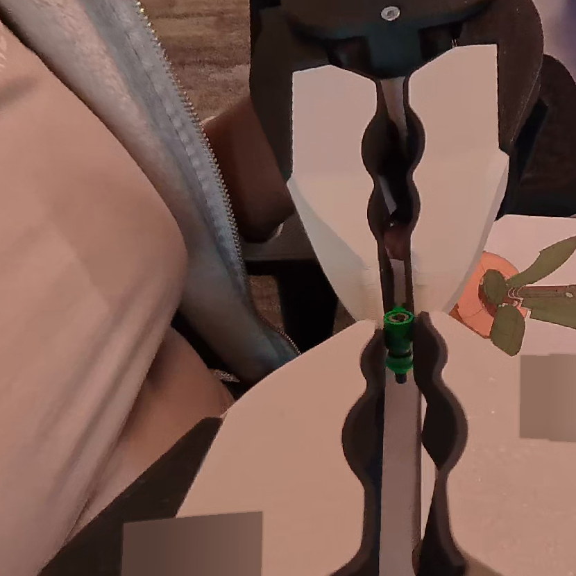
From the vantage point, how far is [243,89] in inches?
82.08

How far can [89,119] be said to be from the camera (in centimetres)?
24.8

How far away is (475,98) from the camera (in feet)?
0.530

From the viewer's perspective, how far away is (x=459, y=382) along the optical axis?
0.318ft

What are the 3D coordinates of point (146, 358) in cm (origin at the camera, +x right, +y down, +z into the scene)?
(-5.0, 2.9, 23.0)

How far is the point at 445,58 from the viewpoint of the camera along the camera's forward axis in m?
0.172

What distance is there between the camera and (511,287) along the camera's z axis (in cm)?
27.4

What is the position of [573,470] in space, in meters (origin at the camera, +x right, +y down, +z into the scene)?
(0.043, 0.027, 0.074)

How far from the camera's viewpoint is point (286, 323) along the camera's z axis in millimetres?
429

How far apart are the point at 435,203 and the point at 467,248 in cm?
1.5

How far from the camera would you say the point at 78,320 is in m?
0.200

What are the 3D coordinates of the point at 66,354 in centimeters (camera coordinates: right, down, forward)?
(-6.5, 2.3, 19.2)

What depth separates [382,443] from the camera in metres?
0.228
